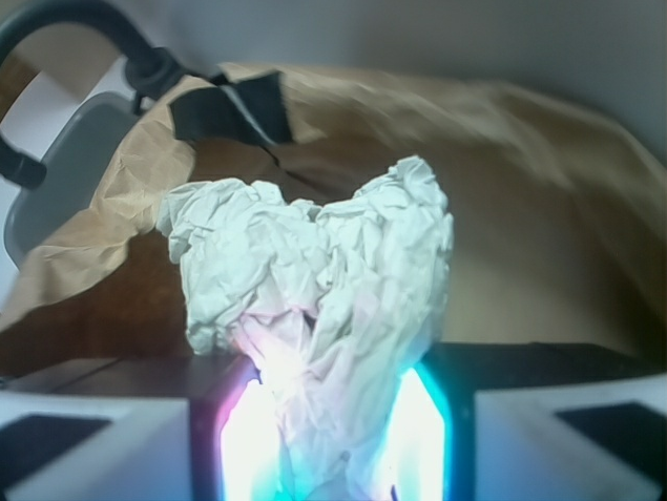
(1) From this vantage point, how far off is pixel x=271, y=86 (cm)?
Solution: Depth: 11.4 centimetres.
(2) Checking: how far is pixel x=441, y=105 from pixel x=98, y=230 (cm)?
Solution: roughly 12.7 centimetres
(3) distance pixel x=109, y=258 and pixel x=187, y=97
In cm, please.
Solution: 6.1 centimetres or so.
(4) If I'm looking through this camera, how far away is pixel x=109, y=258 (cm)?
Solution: Around 11.4 centimetres.
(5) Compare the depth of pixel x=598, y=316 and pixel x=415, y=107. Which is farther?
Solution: The farther one is pixel x=598, y=316.
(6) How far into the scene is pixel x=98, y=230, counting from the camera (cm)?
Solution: It's 11.7 centimetres away.
